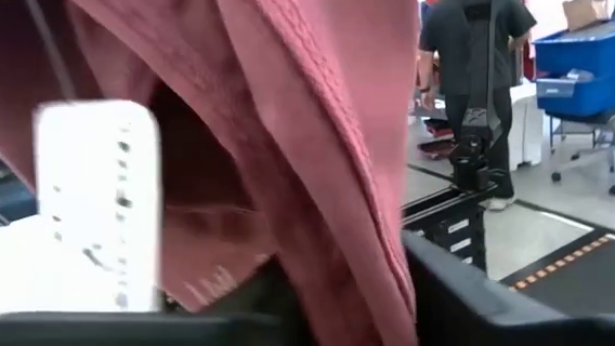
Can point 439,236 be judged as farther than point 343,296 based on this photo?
Yes

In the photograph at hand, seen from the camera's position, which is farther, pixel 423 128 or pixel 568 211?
pixel 423 128

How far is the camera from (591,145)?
2550 mm

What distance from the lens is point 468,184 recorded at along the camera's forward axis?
658 millimetres

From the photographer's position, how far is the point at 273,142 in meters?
0.07

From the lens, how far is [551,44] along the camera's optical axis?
213.2 cm

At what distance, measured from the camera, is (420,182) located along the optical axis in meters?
2.83

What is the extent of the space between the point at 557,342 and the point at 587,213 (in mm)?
2406

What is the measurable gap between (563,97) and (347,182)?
8.447ft

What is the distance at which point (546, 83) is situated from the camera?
211.7 centimetres

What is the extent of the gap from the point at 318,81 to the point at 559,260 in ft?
6.46

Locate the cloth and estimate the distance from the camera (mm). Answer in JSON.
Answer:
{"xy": [300, 148], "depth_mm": 66}

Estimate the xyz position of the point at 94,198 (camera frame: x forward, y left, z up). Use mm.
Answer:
(82, 49, -6)

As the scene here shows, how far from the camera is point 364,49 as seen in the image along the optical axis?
0.08 meters

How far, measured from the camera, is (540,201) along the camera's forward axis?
2.11 m

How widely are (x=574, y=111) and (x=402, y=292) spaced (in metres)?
2.58

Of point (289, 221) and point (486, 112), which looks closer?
point (289, 221)

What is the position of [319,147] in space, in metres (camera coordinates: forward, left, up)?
(0.065, -0.002, 0.005)
